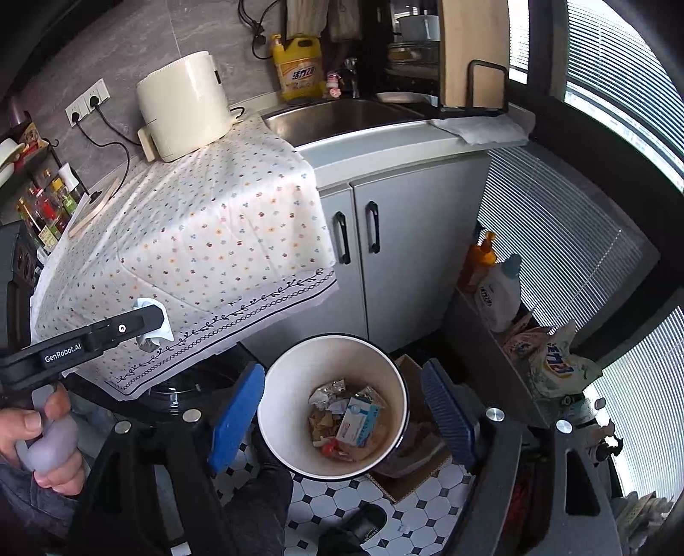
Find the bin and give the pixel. 282,385
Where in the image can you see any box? 358,421
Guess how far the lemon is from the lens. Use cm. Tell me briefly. The camera can't see the lemon from here.
